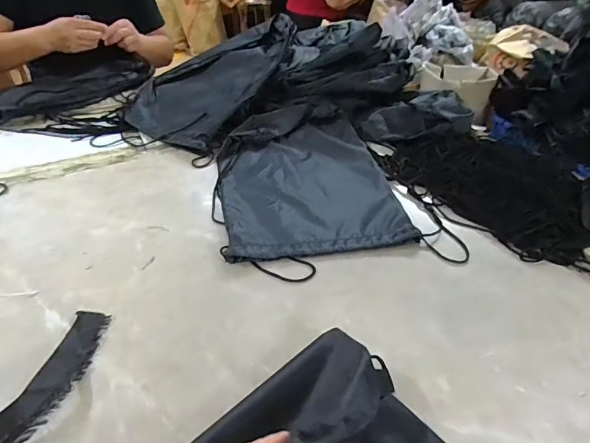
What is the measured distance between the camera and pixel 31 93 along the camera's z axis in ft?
3.060

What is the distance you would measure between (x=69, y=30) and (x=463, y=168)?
859 mm

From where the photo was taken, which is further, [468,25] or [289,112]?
[468,25]

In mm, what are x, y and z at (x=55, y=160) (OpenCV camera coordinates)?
(-449, -114, 770)

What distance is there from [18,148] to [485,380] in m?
0.868

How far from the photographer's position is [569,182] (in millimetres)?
615

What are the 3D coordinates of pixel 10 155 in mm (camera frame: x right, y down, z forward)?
(-532, -123, 766)

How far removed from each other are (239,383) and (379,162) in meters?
0.475

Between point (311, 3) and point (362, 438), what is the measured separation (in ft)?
6.763

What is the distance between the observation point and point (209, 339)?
469 mm

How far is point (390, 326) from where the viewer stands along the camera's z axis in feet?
1.557

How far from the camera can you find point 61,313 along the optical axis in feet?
1.618

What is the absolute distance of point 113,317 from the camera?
0.488 meters

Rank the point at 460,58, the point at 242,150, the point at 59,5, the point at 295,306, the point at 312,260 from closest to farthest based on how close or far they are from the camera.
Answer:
the point at 295,306
the point at 312,260
the point at 242,150
the point at 59,5
the point at 460,58

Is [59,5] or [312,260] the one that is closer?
[312,260]

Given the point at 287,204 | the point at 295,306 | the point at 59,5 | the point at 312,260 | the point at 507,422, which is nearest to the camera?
the point at 507,422

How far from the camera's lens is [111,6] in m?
1.096

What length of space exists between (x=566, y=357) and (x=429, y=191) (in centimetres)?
31.5

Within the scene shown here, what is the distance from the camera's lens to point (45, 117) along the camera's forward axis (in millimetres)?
887

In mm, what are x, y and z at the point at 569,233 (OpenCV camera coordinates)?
(384, 17, 574)

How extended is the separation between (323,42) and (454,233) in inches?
26.58

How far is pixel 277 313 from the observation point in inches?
19.47

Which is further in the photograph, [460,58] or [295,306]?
[460,58]
